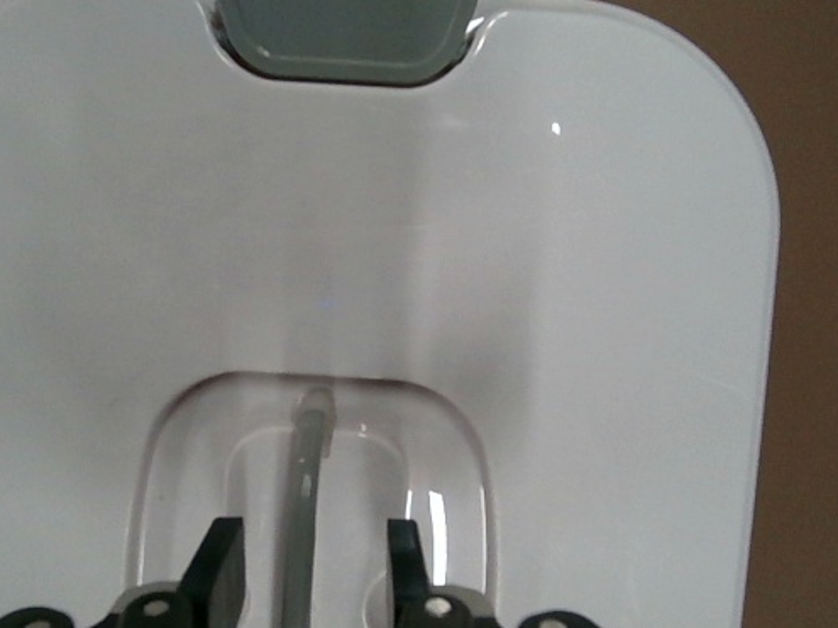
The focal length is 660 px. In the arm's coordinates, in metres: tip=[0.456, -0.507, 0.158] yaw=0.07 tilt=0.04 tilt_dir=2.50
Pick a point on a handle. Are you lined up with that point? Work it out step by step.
Handle: pixel (302, 510)
Where the gripper would land: (314, 569)
Error right in the picture ≈ -0.003 m
Error up in the picture ≈ 0.015 m
Picture right, in the arm's axes = (cos(yaw), sin(yaw)) = (cos(0.07), sin(0.07)) = (0.998, 0.070)
Picture up, in the arm's axes = (-sin(yaw), cos(yaw)) = (-0.070, 0.998)
Move = error right * picture right + error up * picture up = -0.003 * (0.998, 0.070) + 0.015 * (-0.070, 0.998) = (-0.004, 0.015) m
Target = tip + move = (0.456, -0.507) + (-0.004, 0.015) = (0.452, -0.492) m
Length of the move = sqrt((-0.004)^2 + 0.015^2) = 0.016 m
Lined up (within 0.02 m)? 0.016 < 0.02, so yes
